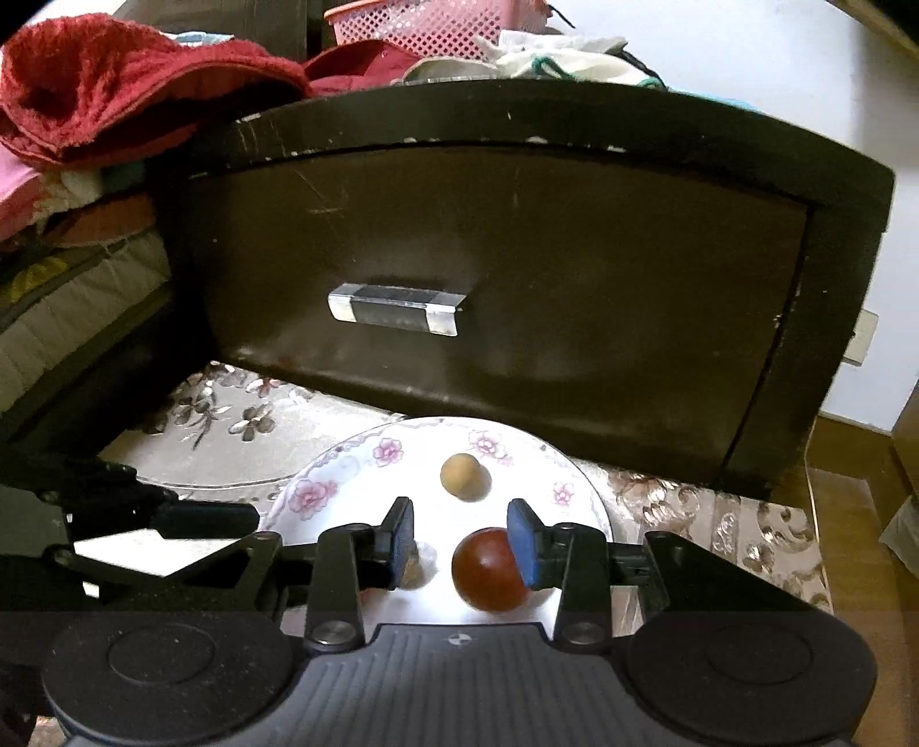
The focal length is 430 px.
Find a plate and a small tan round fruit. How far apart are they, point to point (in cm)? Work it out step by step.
Plate: at (355, 481), depth ≈ 25.0 cm
Small tan round fruit: at (464, 478), depth ≈ 23.1 cm
Offset in the image plane ≈ 6.6 cm
Depth offset = 25.0 - 23.1 = 1.9 cm
Total distance = sqrt(offset in the image plane^2 + depth offset^2) = sqrt(6.6^2 + 1.9^2) = 6.9 cm
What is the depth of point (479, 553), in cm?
17.7
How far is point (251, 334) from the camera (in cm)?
34.1
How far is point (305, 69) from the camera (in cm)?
32.3
